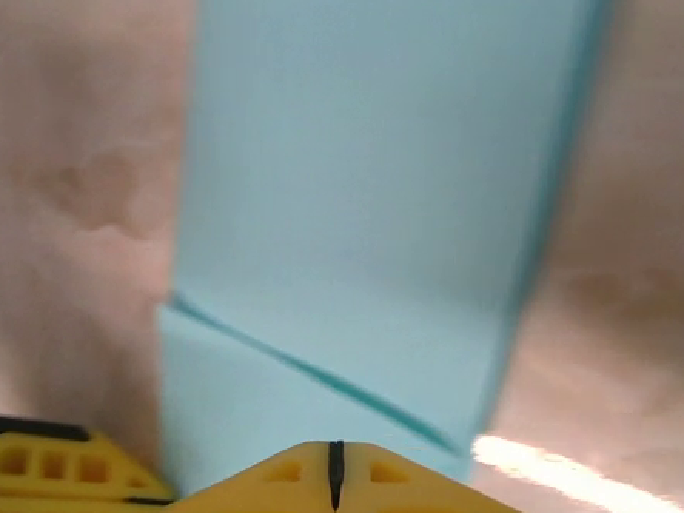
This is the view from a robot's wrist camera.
Operator: How far away from the viewer does the point at (450, 444) sit (cm)? A rough figure will do.
Robot: 14 centimeters.
Operator: distance from camera to the point at (610, 205) (cm)? A rough figure will do.
Robot: Somewhere near 11 centimeters.
Operator: Give me the range from the camera to the point at (322, 23). [cm] A rough figure will do.
Robot: Maybe 14 centimeters.
Operator: Need depth of the point at (547, 177) from the camera. [cm] A rough figure will do.
Robot: Somewhere near 12 centimeters.
Operator: Depth-wise, the point at (587, 219) or the point at (162, 131): which comes first?
Robot: That would be the point at (587, 219).
Operator: Is the point at (624, 450) more distant from the camera than 7 centimeters? (yes/no)
Robot: yes
Operator: How far does the point at (624, 450) sit from the point at (587, 219) (cm)? A rough figure will do.
Robot: Looks like 4 centimeters.
